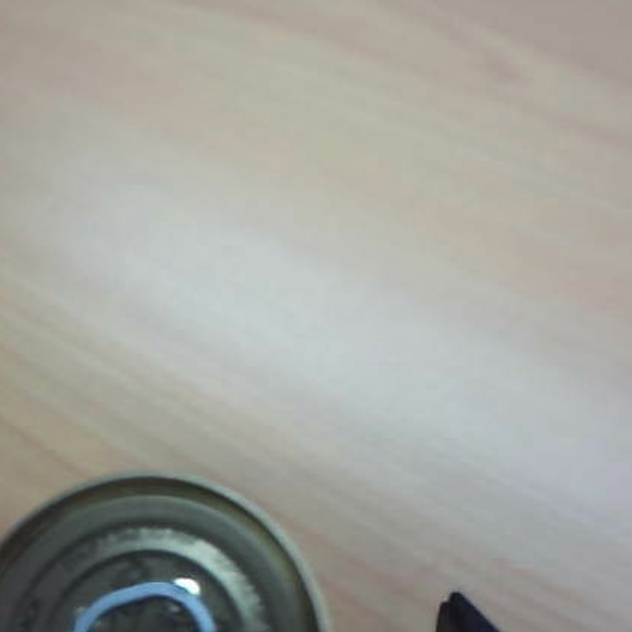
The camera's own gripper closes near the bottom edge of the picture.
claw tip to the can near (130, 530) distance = 1.7 centimeters
